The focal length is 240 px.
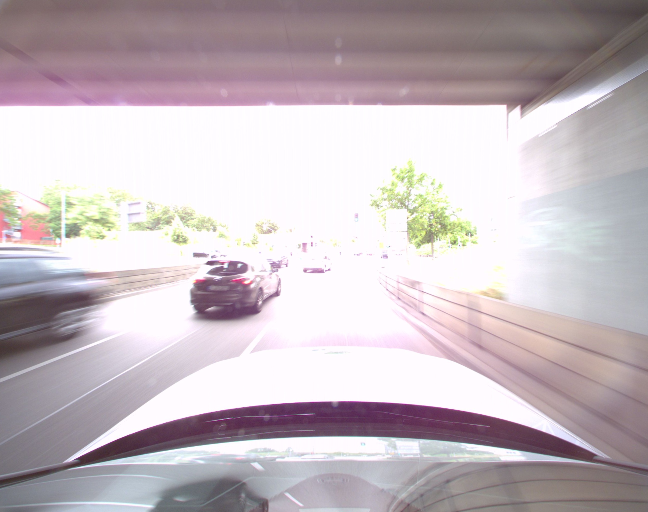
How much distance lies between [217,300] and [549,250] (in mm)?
7333

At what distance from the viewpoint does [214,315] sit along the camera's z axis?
6.16 m

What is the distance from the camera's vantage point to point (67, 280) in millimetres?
4451

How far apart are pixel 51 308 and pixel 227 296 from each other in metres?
2.84

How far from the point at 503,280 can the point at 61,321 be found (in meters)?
9.56

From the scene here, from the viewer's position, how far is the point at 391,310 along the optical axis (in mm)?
6875

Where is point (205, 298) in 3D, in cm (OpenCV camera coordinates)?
(-292, 103, 575)

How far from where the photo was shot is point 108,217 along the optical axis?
58.3 ft

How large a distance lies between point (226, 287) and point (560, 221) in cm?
727

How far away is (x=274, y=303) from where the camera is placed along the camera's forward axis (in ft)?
25.7

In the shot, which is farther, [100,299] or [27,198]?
[27,198]

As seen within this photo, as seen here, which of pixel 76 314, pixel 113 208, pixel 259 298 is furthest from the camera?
pixel 113 208

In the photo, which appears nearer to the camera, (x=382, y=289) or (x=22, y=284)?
(x=22, y=284)

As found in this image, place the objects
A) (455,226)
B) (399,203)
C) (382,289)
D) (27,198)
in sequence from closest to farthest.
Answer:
(382,289) → (399,203) → (455,226) → (27,198)

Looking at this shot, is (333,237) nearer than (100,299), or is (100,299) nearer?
(100,299)

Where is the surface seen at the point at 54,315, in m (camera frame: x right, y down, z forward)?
(-4.81, 1.06, 4.25)

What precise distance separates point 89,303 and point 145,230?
84031 millimetres

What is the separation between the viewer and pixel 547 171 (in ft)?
16.7

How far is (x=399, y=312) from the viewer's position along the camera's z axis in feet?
21.3

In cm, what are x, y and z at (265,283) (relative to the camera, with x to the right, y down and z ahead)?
(-189, 87, 729)

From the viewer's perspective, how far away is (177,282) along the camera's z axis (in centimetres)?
1176

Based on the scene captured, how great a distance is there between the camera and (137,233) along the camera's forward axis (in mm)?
58671

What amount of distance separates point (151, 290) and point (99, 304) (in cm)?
536
